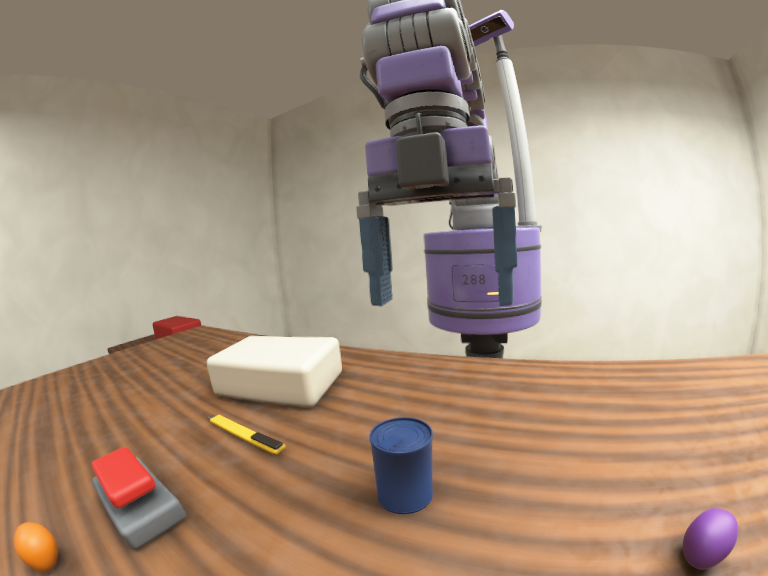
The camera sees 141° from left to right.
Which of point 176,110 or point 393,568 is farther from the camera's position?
point 176,110

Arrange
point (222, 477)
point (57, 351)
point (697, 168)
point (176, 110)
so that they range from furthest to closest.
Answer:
point (176, 110)
point (697, 168)
point (57, 351)
point (222, 477)

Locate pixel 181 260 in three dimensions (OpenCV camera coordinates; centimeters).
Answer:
(-179.1, -24.3, 236.5)

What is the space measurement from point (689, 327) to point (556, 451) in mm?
2666

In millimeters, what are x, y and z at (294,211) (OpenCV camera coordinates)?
(-978, -836, 3257)

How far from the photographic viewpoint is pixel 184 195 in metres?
2.347

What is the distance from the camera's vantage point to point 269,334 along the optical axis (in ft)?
10.969

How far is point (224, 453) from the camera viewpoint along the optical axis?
1.281 ft

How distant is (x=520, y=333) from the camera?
2.416 m

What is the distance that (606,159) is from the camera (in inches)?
72.95

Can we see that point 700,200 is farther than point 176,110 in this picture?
No

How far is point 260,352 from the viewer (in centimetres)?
59.7

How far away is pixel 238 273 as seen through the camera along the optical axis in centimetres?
296.3

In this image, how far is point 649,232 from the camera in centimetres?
178.9

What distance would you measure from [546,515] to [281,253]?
353.2 cm

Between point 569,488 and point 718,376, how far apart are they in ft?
1.595

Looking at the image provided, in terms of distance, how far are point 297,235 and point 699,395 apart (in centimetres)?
340.7

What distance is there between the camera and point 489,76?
2.123 meters

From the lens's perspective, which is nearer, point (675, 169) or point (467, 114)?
point (467, 114)

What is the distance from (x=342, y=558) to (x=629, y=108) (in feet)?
9.771

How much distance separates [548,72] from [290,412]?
2859mm

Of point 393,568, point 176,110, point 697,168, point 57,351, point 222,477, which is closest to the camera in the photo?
point 393,568

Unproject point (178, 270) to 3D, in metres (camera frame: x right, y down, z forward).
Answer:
(-1.804, -0.154, 2.339)
